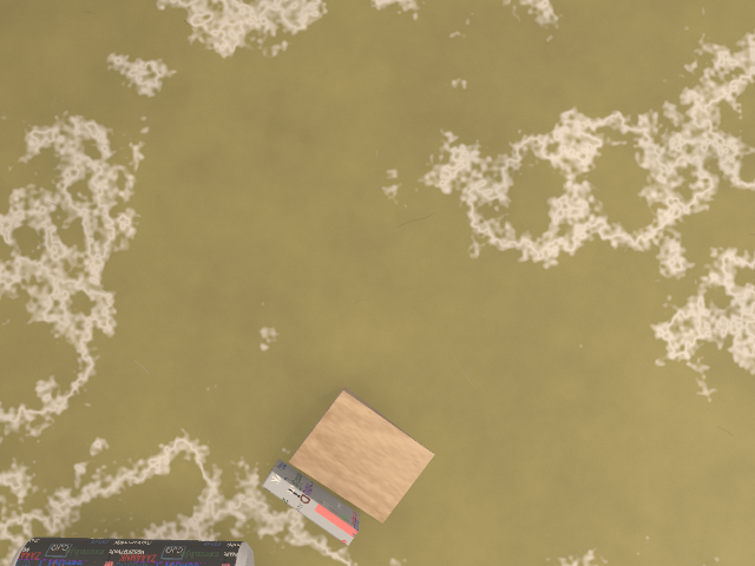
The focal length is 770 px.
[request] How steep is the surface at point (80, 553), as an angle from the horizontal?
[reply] Approx. 61°
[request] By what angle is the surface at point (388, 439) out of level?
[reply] Approx. 18°
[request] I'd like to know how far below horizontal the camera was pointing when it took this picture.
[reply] Approx. 89°
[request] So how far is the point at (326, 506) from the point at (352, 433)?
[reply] Approx. 5 cm
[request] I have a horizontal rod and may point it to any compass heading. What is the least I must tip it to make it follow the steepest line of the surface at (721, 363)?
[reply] Approx. 0°
